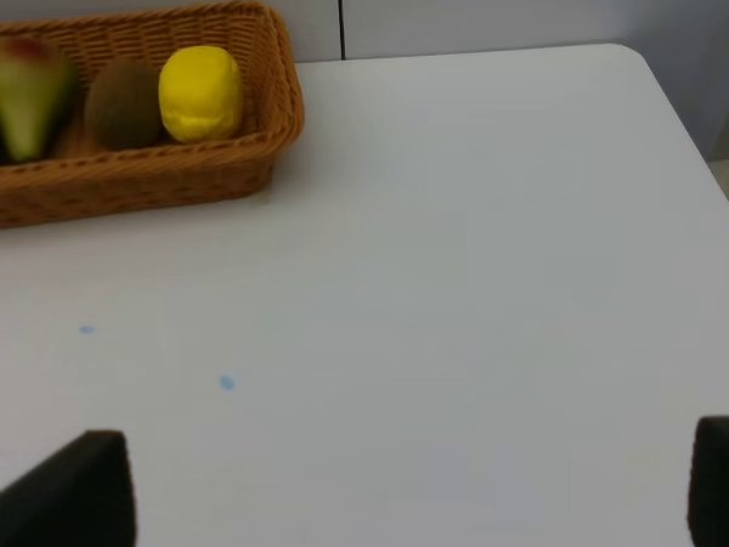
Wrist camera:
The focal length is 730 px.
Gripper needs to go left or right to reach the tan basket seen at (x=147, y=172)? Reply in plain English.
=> Aligning the TCP with the tan basket seen at (x=147, y=172) requires a shift to the left.
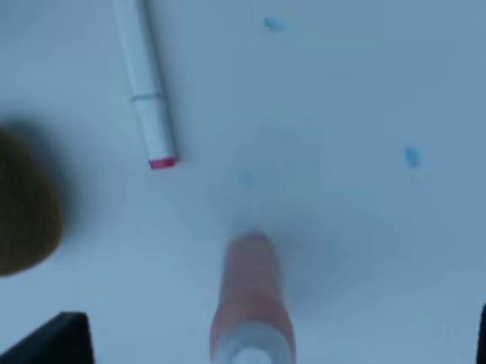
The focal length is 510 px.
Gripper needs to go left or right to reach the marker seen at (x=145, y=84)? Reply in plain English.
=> Aligning the TCP with the marker seen at (x=145, y=84) requires a shift to the left.
